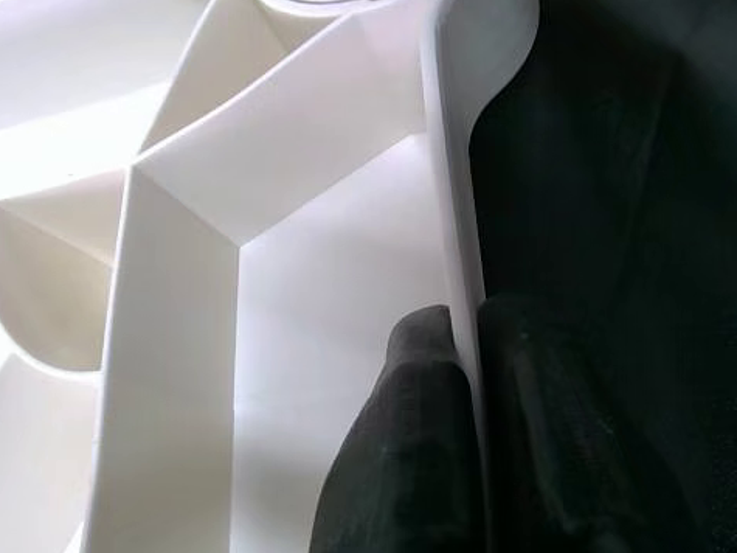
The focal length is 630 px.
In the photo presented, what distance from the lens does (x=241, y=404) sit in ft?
0.43

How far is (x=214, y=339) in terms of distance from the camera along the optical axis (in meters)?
0.14

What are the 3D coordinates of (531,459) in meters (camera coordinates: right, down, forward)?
(0.016, 0.018, 0.059)

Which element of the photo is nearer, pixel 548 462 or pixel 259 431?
pixel 548 462

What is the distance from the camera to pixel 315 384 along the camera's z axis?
0.13 metres

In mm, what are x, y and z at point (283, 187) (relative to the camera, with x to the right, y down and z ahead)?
(-19, -20, 144)

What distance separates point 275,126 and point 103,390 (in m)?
0.06

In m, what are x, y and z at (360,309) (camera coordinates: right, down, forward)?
(-0.001, 0.007, 0.131)

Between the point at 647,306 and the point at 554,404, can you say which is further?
the point at 647,306

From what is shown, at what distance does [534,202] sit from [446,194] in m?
0.03

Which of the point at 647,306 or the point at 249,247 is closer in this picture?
the point at 647,306

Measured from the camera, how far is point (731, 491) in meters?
0.09

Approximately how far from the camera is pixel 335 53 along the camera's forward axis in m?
0.12

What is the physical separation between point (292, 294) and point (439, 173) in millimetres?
59

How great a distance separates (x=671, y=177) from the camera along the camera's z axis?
0.354ft

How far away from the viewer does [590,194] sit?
0.11m

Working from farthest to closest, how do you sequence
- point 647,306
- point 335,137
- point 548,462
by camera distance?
point 335,137 > point 647,306 > point 548,462

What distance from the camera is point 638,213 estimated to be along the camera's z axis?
108mm

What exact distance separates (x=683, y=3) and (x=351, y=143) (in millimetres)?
72

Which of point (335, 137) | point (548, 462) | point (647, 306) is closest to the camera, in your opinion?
point (548, 462)

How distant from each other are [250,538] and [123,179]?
0.263 ft

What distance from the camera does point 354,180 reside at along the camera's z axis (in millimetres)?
142
